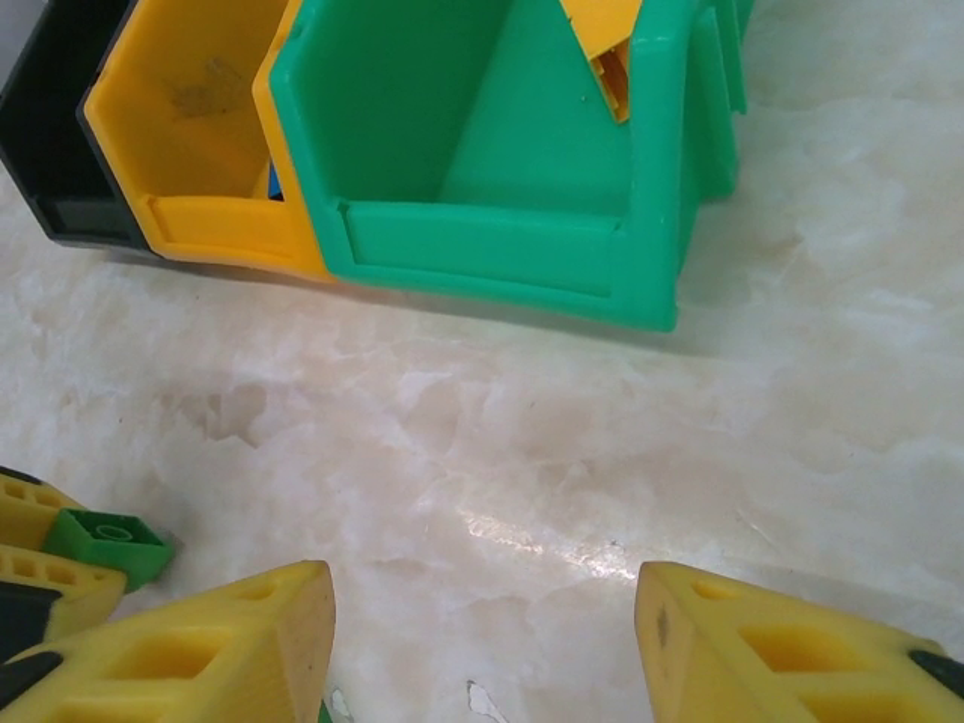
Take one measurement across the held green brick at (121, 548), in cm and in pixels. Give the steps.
Real size ~ 4.4 cm
Edge pixels: (57, 517), (162, 568)
Size in pixels = sqrt((162 - 57)**2 + (568 - 517)**2) = 117 px
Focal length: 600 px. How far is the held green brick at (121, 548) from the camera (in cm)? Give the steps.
Depth = focal length * real size / size in pixels = 600 * 4.4 / 117 = 22.6 cm
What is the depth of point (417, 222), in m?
0.175
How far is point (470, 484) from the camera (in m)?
0.191
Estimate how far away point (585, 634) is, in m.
0.160
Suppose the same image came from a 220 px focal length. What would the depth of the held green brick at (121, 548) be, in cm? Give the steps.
Depth = focal length * real size / size in pixels = 220 * 4.4 / 117 = 8.3 cm
